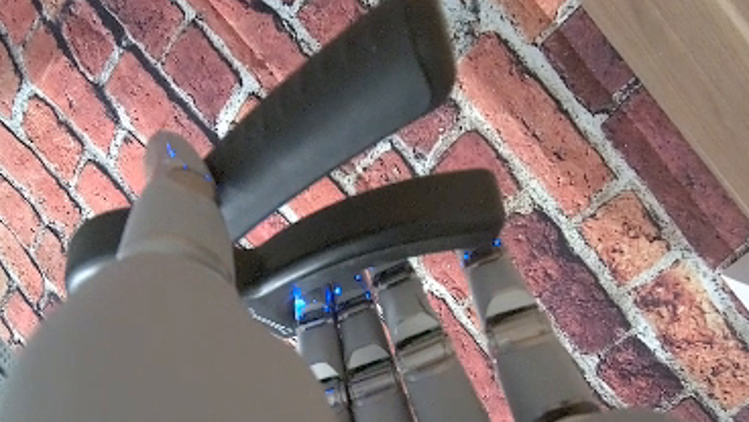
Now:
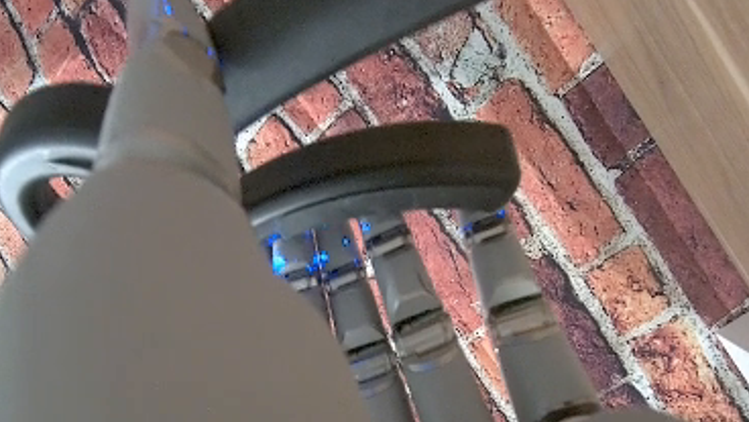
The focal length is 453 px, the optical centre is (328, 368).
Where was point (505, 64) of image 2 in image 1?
[480, 18]
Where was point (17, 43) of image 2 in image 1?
[4, 54]
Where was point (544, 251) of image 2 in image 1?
[534, 206]
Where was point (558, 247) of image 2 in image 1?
[548, 200]
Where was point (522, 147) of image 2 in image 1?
[503, 105]
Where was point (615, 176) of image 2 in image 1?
[602, 121]
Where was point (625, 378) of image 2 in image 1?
[629, 331]
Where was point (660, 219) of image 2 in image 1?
[652, 160]
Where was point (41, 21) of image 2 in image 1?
[25, 30]
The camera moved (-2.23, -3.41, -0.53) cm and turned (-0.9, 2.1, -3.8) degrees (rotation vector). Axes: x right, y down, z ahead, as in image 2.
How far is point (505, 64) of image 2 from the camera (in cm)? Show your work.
Match in image 1: (480, 18)
Lens distortion: small, but non-square pixels can throw off triangulation
Depth by eye ≈ 45.0 cm
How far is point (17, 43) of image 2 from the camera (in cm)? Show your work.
Match in image 1: (4, 54)
Lens distortion: small, but non-square pixels can throw off triangulation
Depth by eye ≈ 58.0 cm
